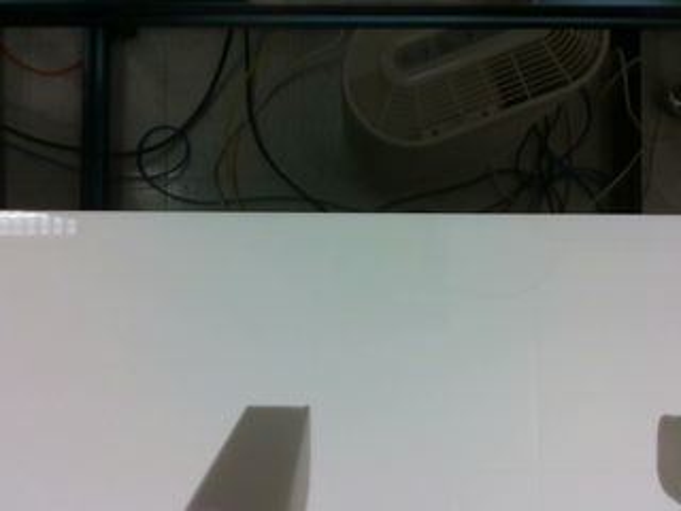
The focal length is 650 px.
<question>Compute the depth of the spot at (528, 77) in camera coordinates.
a) 339.1 centimeters
b) 97.4 centimeters
c) 181.7 centimeters</question>
<answer>b</answer>
<question>Let me check the distance from the spot at (324, 111) to the spot at (635, 292).
a) 102.5 centimeters
b) 37.4 centimeters
c) 61.9 centimeters
d) 22.6 centimeters</question>
<answer>a</answer>
<question>Order the spot at (635, 292) and the spot at (313, 192) by distance to the camera: which is closest?
a) the spot at (635, 292)
b) the spot at (313, 192)</question>
<answer>a</answer>
<question>Quick one: the spot at (652, 354) or the spot at (164, 177), which is farther out from the camera?
a) the spot at (164, 177)
b) the spot at (652, 354)</question>
<answer>a</answer>
